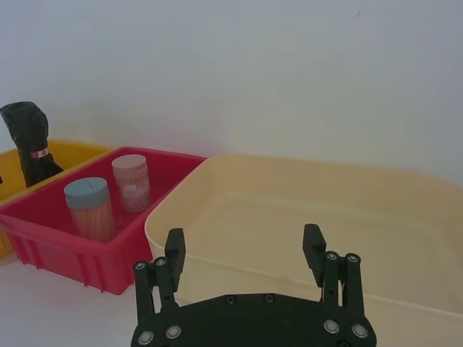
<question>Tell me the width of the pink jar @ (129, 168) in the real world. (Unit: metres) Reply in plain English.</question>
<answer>Around 0.043 m across.</answer>
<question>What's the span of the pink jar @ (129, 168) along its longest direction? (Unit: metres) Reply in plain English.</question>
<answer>I'd guess 0.089 m.</answer>
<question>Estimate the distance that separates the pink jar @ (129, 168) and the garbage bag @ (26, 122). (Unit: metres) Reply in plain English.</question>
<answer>Estimated: 0.161 m.</answer>
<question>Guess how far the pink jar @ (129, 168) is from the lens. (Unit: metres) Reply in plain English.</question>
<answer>0.404 m or so.</answer>
